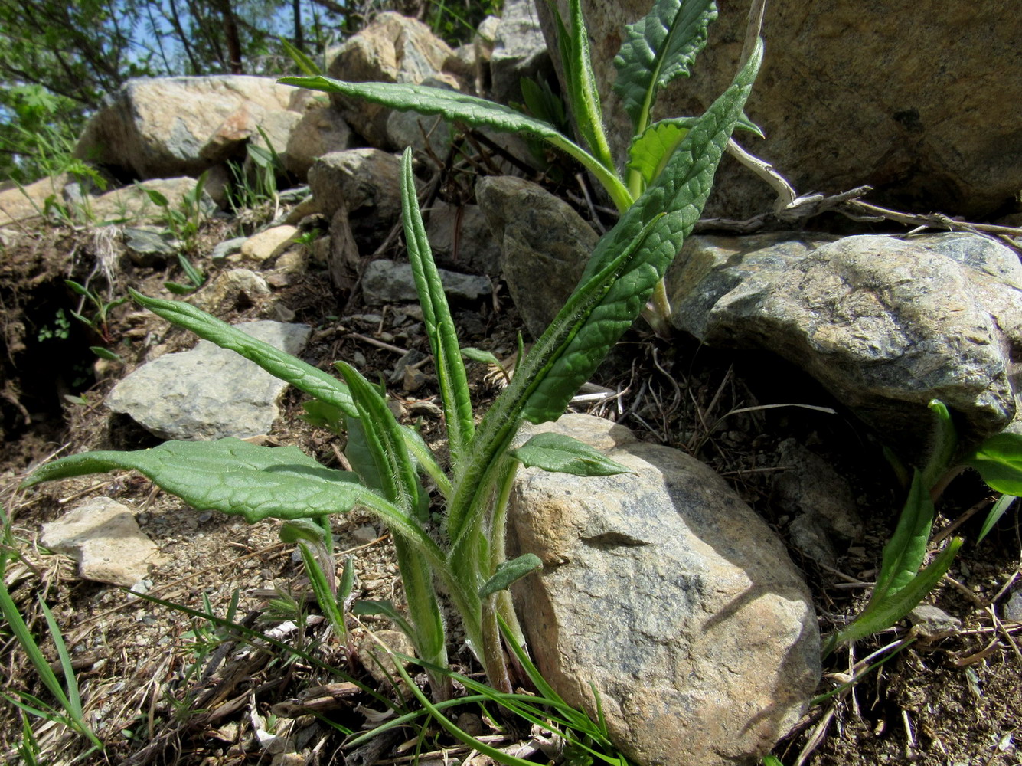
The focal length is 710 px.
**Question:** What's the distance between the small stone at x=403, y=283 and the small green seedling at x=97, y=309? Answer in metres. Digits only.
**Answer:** 0.38

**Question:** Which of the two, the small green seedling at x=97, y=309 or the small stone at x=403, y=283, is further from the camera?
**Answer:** small green seedling

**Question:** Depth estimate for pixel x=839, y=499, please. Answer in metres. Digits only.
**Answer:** 0.46

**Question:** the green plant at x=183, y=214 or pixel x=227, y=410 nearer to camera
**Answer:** pixel x=227, y=410

